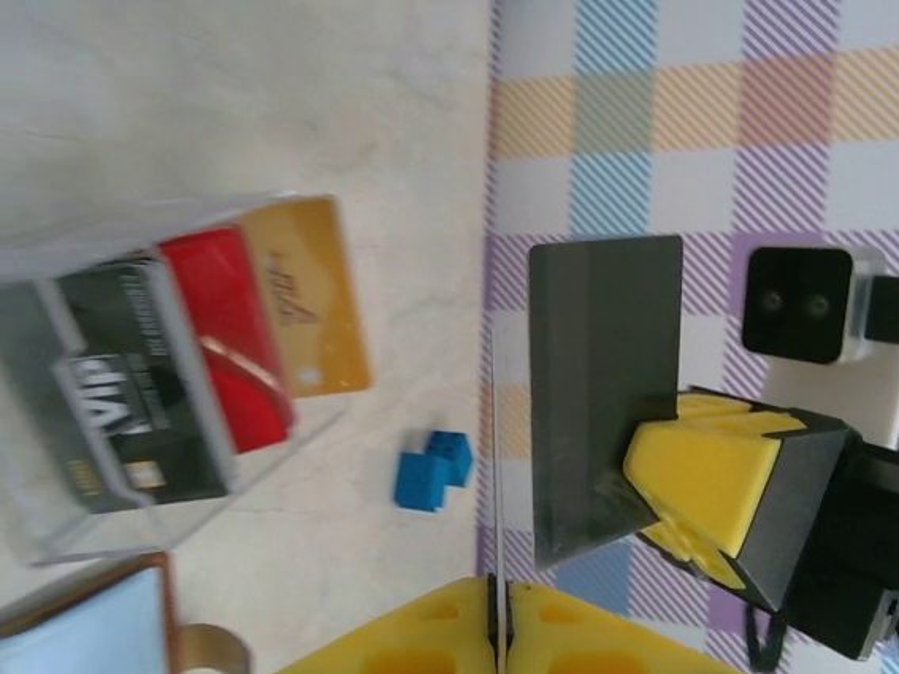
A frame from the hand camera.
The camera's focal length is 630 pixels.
Prompt: Is it a move to the right to line the TCP up with the grey card @ 603,363? True or false?
Response: True

Prompt: how much left or right till im lined up with the red card @ 224,340
Response: Roughly 10.1 centimetres left.

Prompt: How far in front of the tool tip does the red card @ 224,340 sit along the gripper's pointing direction, ignoring sideways offset?
Response: Something like 14.4 centimetres.

Prompt: what depth is the grey card @ 603,363 at
Response: About 16.2 centimetres.

Prompt: What's the image-vertical offset of the grey card @ 603,363 from the gripper's line in the wrist camera?
Response: I'd say 0.5 centimetres up.

